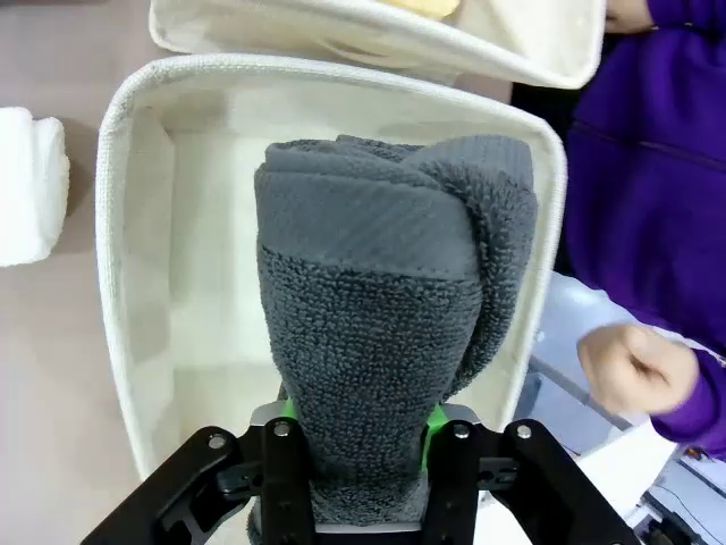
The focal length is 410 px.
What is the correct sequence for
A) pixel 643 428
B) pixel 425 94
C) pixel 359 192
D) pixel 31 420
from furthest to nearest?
pixel 643 428 > pixel 31 420 > pixel 425 94 > pixel 359 192

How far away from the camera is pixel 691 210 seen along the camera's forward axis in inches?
10.90

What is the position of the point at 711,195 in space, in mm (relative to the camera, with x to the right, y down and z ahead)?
(298, -73, 256)

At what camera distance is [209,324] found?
0.276 meters

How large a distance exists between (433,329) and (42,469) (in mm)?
359

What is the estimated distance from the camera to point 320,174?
0.287 ft

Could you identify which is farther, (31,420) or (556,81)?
(31,420)

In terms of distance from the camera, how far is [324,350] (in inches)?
3.76

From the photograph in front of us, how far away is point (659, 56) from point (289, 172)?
408mm

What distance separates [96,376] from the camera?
0.249 meters

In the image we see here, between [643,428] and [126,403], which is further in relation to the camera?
[643,428]

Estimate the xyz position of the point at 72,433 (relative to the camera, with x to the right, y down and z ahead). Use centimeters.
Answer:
(-23.0, 12.0, 25.1)

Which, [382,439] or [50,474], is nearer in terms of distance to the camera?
[382,439]

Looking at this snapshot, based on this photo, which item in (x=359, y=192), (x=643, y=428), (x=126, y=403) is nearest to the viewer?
(x=359, y=192)

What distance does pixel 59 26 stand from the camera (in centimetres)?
16.7

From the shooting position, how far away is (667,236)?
0.995 ft

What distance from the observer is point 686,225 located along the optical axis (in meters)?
0.282

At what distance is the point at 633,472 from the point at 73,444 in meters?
1.306

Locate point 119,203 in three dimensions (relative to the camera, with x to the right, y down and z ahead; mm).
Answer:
(-90, -28, 131)

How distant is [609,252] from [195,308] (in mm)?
381

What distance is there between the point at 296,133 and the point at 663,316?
381mm

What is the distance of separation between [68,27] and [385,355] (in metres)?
0.266

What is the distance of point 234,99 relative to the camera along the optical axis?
0.553 ft
